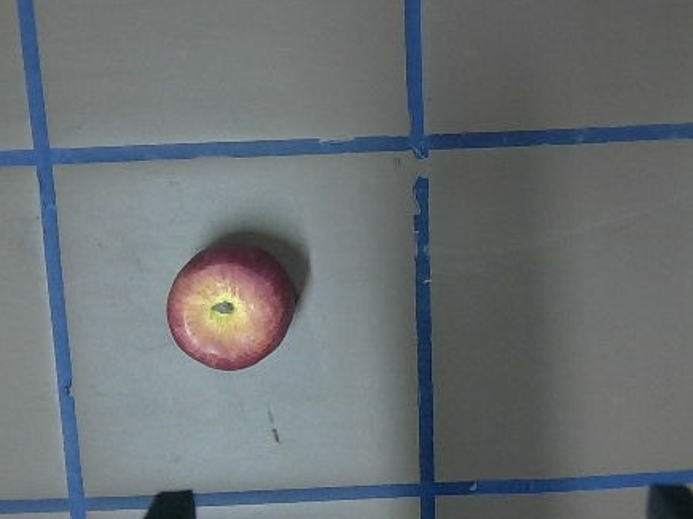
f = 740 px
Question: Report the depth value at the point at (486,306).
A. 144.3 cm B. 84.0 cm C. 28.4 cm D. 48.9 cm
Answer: D

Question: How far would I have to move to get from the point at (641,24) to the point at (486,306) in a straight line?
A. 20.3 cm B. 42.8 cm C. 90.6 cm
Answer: A

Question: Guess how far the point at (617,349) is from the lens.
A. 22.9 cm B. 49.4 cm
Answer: B

